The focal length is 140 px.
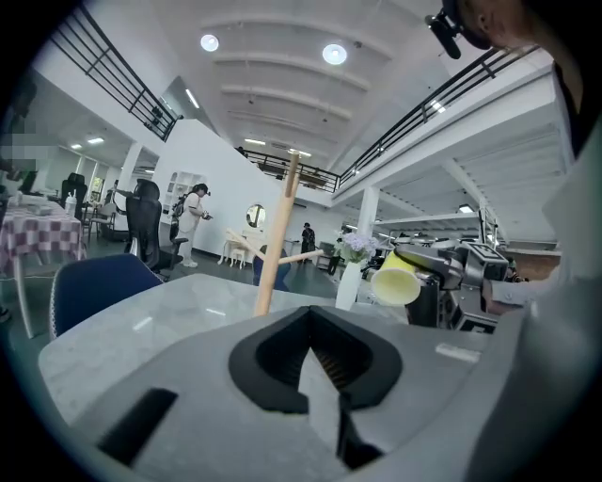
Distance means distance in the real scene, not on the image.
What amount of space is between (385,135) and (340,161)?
12.120 feet

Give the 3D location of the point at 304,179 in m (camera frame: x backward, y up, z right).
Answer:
(-5.117, 2.198, -0.056)

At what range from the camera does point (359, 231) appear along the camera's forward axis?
2.81 meters

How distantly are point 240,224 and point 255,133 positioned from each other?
246.60 inches

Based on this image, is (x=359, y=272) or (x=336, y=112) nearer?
(x=359, y=272)

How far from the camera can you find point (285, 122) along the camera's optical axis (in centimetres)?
542.3

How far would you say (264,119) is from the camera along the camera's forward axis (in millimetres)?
5324

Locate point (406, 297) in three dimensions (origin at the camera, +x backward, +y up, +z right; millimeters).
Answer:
(-174, -87, 148)

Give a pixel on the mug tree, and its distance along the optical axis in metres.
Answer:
(276, 239), 0.194 metres

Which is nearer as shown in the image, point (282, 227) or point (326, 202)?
point (282, 227)

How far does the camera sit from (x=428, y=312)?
6.29 inches

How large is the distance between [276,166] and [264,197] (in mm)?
2351

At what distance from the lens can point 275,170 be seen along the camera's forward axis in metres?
4.96

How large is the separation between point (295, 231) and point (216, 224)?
2874 millimetres

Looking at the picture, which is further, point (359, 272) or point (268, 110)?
point (268, 110)

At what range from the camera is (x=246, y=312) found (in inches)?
15.21

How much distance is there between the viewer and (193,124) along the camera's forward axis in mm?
2744

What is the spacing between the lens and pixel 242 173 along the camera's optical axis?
3.16 metres
